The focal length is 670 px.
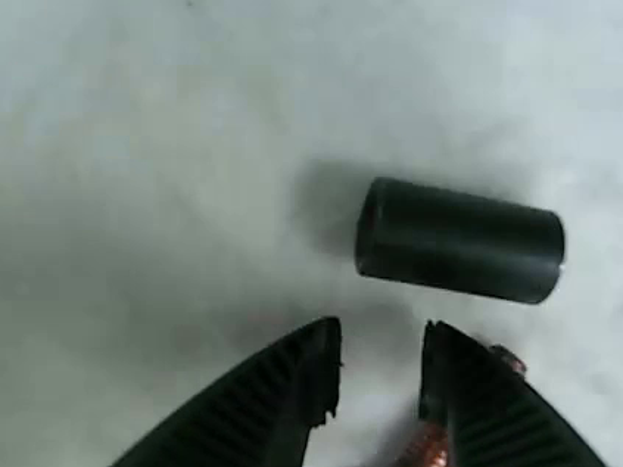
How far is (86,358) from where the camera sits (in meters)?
0.146

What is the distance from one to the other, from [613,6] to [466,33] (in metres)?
0.037

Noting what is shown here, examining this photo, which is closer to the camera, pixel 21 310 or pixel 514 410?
pixel 514 410

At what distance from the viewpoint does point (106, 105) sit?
0.463ft

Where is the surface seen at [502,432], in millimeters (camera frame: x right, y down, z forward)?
(28, 29, 96)

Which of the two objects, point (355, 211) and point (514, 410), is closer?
point (514, 410)

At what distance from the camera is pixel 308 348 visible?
122 millimetres

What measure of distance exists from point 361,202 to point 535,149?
0.139 ft

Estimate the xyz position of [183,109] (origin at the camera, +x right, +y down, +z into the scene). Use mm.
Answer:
(-27, -26, 143)

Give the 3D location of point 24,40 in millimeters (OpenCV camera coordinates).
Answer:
(-57, -39, 138)

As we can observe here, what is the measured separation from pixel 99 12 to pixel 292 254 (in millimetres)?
64

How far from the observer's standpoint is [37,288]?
144 millimetres

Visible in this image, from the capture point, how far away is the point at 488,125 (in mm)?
149

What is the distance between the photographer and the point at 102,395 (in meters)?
0.147

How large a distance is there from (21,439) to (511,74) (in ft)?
0.432

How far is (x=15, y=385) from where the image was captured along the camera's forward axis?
144mm

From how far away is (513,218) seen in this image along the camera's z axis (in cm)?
13.5

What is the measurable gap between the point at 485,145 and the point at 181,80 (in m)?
0.068

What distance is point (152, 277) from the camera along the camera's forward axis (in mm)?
146
